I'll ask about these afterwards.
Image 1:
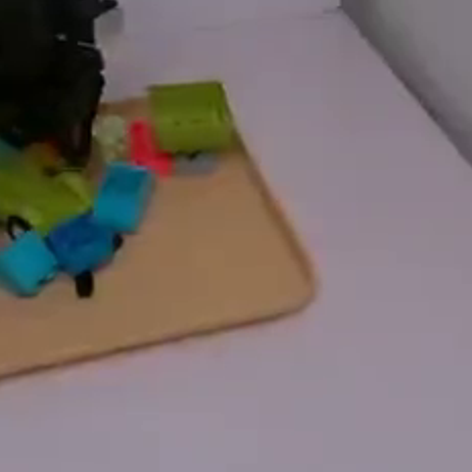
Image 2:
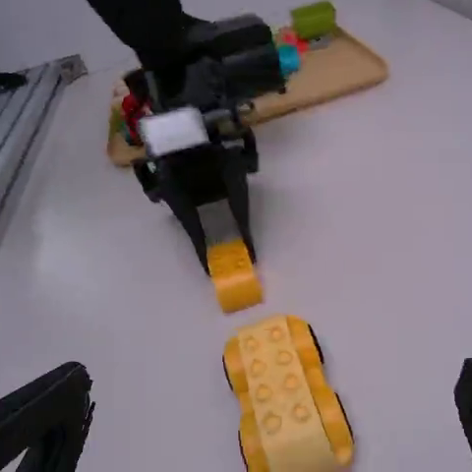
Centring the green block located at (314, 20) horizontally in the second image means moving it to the left.
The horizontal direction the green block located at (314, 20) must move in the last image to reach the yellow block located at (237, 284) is left.
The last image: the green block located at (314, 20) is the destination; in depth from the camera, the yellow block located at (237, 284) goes farther
